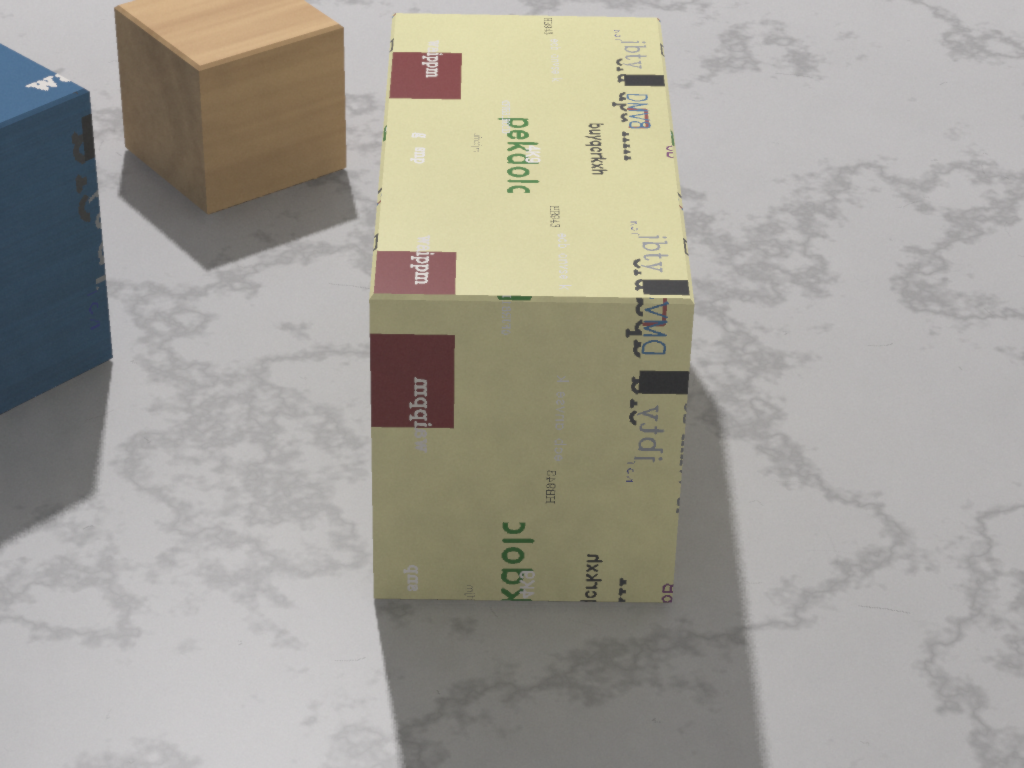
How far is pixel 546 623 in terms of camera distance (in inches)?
19.19

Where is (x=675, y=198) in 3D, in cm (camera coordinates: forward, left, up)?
(48.2, -3.2, 3.7)

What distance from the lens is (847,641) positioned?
48.5 cm

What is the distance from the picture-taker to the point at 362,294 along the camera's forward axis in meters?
0.586

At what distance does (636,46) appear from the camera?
53.6 cm

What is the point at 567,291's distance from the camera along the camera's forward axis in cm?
45.3

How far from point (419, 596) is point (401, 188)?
0.269 feet

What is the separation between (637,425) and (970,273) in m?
0.163

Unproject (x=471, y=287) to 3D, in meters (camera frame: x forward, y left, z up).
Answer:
(0.453, 0.008, 0.018)

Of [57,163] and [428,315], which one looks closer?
[428,315]

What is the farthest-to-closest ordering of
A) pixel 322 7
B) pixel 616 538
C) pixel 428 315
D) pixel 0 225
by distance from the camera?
pixel 322 7
pixel 0 225
pixel 616 538
pixel 428 315

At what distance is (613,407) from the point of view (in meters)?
0.465

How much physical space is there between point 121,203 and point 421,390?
183mm

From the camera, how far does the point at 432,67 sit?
0.526 metres

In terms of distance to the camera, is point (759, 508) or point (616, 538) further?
point (759, 508)

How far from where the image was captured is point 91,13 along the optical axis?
27.85 inches

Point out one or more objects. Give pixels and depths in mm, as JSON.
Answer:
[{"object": "block", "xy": [232, 95], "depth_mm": 601}]

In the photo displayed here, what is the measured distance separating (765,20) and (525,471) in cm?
27.8
